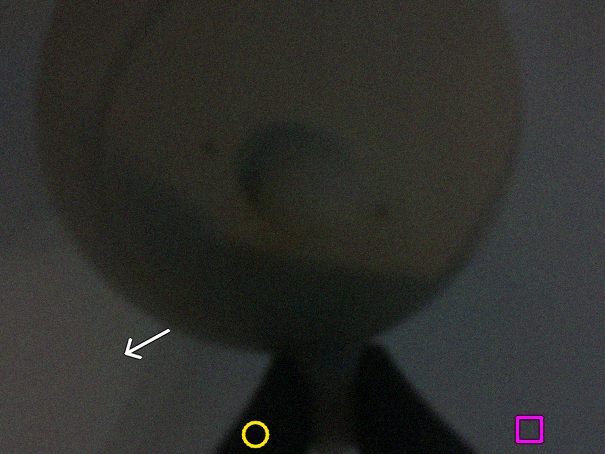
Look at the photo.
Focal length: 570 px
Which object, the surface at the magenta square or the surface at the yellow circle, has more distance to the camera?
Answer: surface at the magenta square
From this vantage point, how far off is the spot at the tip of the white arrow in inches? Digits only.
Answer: 12.0
